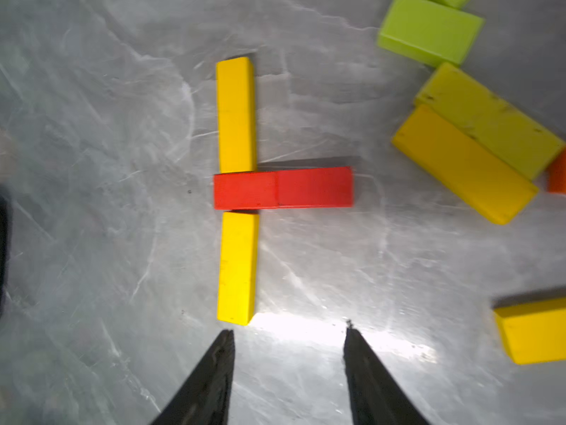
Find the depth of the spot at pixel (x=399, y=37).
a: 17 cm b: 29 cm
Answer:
a
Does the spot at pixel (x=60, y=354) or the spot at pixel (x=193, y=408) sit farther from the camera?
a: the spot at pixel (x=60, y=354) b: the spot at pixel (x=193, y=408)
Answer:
a
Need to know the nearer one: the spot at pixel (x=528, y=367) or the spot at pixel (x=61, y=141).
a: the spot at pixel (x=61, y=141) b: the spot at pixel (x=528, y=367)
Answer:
b
